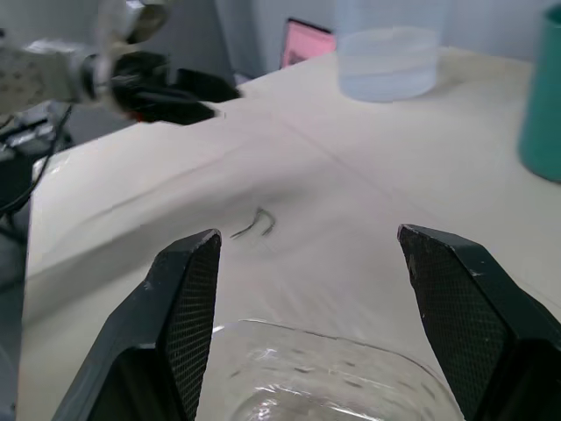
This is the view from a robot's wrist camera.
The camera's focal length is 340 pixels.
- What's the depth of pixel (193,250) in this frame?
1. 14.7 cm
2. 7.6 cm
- 2.
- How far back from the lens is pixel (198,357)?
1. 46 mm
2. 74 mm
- 2.
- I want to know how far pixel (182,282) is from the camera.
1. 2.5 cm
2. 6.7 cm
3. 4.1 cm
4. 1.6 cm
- 2.
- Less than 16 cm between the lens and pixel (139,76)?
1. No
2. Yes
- 1.
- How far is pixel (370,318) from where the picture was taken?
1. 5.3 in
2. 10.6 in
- 2.
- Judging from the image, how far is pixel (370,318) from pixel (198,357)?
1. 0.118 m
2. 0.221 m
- 2.
